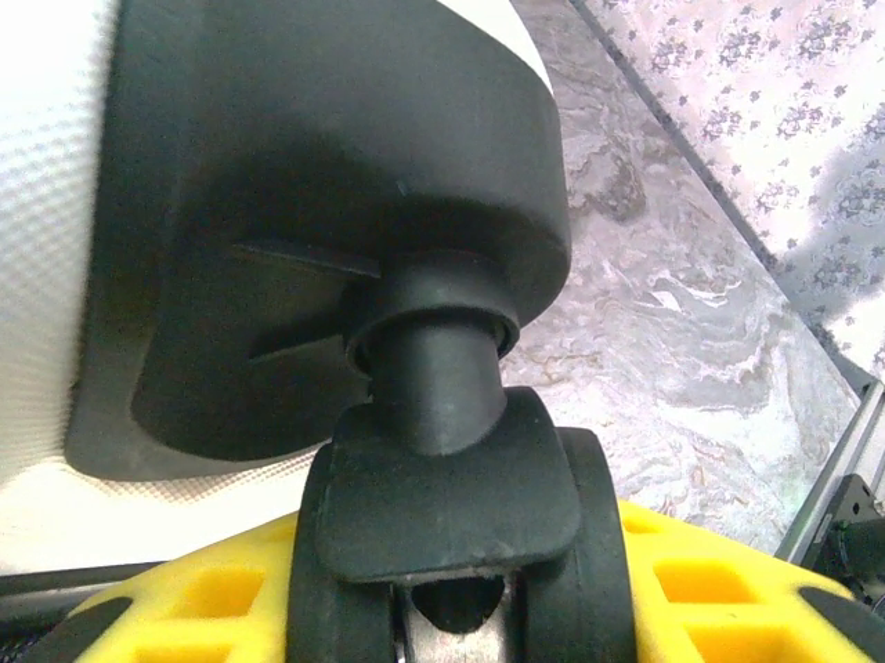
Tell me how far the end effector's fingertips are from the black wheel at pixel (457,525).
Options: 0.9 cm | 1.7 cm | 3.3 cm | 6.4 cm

3.3 cm

